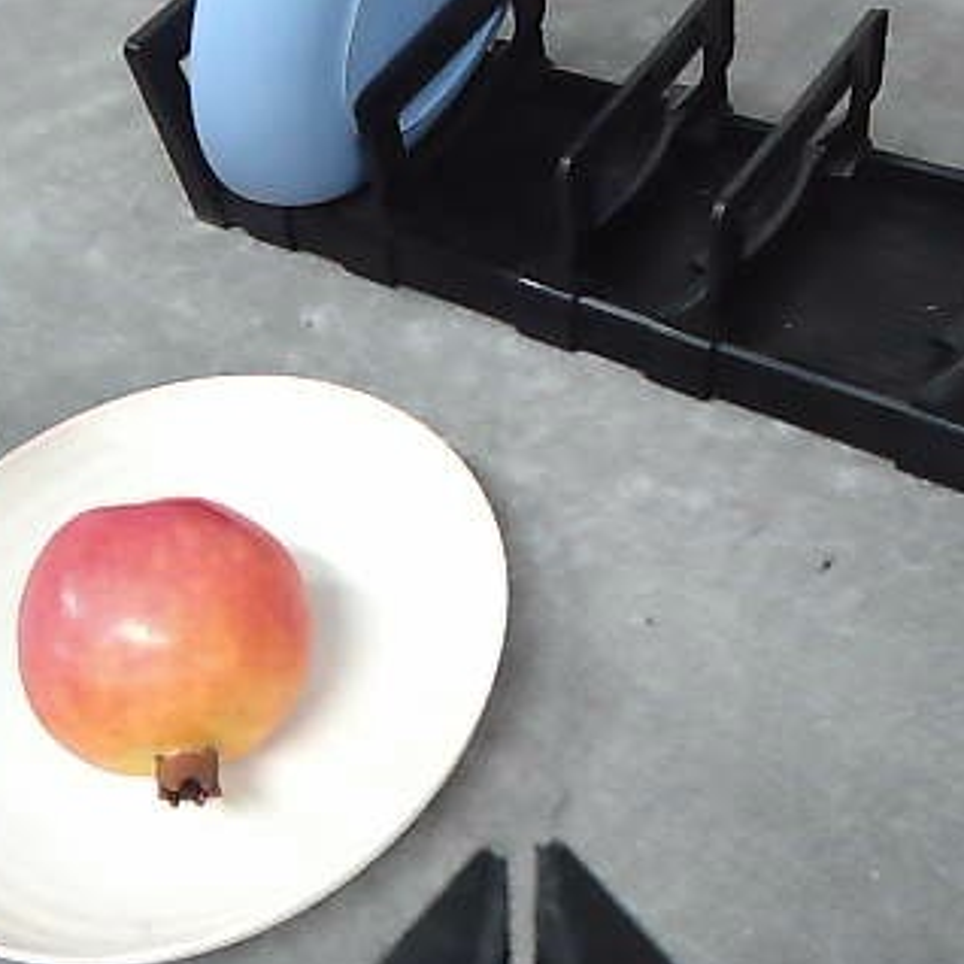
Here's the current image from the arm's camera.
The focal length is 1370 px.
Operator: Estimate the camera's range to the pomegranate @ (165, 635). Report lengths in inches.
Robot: Estimated at 13.5 inches.
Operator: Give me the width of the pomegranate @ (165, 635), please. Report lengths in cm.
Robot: That'd be about 7.6 centimeters.
